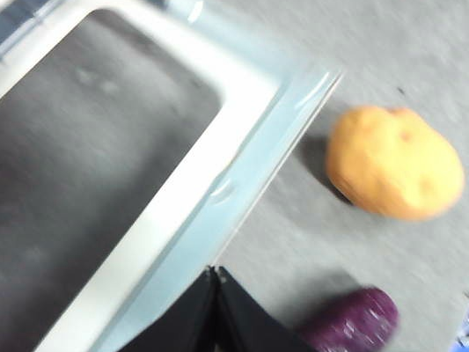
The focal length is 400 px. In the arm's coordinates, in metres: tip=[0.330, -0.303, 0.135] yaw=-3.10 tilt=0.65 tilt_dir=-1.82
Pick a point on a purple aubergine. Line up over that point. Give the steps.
Purple aubergine: at (358, 322)
Going straight down, the gripper lands at: (174, 301)
Error right in the image ≈ 0.100 m
Error up in the image ≈ -0.012 m
Image right, in the arm's axes = (cos(yaw), sin(yaw)) = (cos(-3.10), sin(-3.10)) = (-0.999, -0.042)
Image up, in the arm's axes = (-sin(yaw), cos(yaw)) = (0.042, -0.999)
Move = error right × image right + error up × image up = 0.100 × (-0.999, -0.042) + (-0.012) × (0.042, -0.999) = (-0.100, 0.008) m
Target = tip + move = (0.330, -0.303) + (-0.100, 0.008) = (0.230, -0.295) m
Distance to move = √((-0.100)² + 0.008²) = 0.100 m
Lined up to begin with (within 0.02 m)? 0.100 ≥ 0.02, so no
